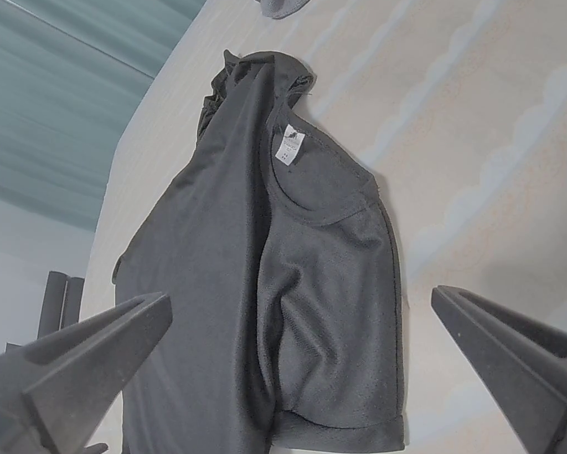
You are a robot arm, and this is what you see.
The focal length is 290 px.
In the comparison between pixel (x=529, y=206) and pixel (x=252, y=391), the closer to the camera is pixel (x=529, y=206).
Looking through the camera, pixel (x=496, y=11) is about 0.124 metres away.
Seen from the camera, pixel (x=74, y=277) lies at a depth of 2.101 metres.
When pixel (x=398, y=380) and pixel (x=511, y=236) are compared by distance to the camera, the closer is pixel (x=511, y=236).
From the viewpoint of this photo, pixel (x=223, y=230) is 0.303 metres away.
